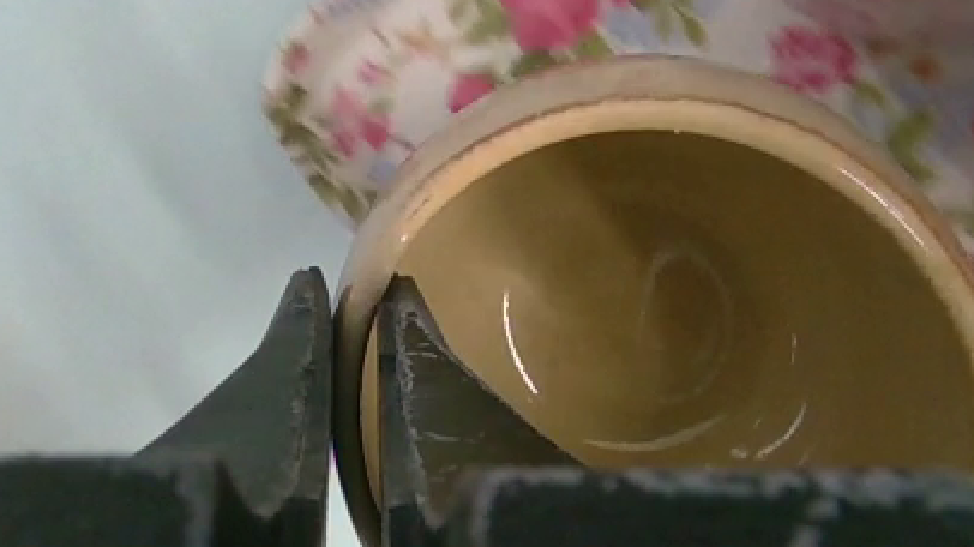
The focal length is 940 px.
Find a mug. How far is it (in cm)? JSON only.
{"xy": [663, 250], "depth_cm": 16.5}
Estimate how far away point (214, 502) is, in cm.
3.8
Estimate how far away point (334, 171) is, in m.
0.252
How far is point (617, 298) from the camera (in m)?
0.168
